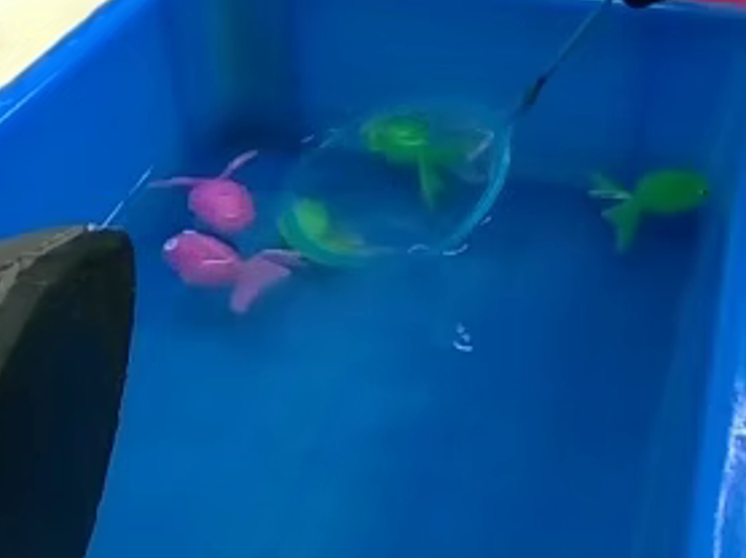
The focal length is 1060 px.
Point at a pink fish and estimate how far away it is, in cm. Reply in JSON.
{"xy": [199, 258], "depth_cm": 30.7}
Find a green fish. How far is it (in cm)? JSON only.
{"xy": [672, 191], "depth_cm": 32.7}
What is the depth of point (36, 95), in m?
0.27
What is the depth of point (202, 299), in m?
0.31
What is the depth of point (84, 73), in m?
0.29
